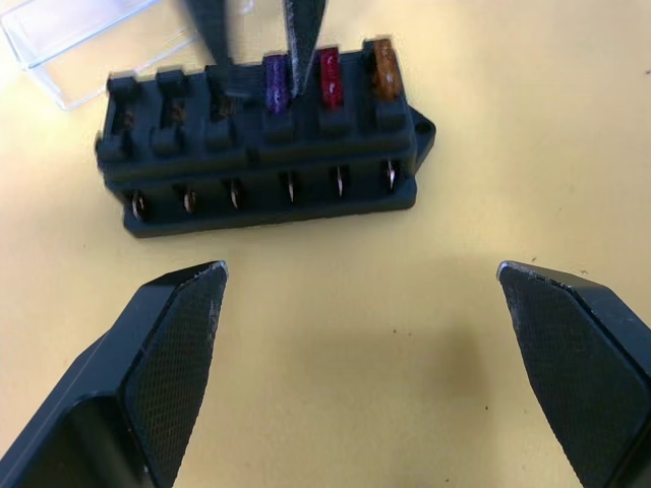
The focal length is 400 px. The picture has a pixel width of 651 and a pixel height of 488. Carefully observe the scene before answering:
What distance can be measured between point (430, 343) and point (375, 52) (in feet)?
0.26

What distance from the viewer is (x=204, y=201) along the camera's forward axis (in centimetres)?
11.9

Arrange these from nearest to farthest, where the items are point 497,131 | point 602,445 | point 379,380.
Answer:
point 602,445 → point 379,380 → point 497,131

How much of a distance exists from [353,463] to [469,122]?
0.359 feet

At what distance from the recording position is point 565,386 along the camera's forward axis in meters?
0.07

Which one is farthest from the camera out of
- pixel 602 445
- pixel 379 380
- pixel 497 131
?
pixel 497 131

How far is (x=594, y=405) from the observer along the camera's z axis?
2.58 inches

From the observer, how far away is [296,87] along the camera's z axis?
0.11 meters

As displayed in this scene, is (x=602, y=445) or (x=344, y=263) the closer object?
(x=602, y=445)

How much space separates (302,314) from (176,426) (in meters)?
0.05

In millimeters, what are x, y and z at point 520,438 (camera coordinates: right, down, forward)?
(47, 47, 94)

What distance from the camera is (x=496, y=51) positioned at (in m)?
0.14

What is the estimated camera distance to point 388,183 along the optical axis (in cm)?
11.6

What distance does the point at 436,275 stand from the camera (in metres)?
0.11

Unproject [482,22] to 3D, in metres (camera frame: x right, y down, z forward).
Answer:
(0.060, -0.084, 0.151)

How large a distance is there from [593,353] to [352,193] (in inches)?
2.82

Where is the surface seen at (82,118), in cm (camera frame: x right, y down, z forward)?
(-9.3, -4.7, 15.2)

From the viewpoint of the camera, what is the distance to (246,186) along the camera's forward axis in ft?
0.38

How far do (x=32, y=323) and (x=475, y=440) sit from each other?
0.13 meters

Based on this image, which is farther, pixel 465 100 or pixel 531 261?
pixel 465 100

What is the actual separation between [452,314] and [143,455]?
80 mm

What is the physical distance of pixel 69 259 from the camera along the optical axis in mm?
128
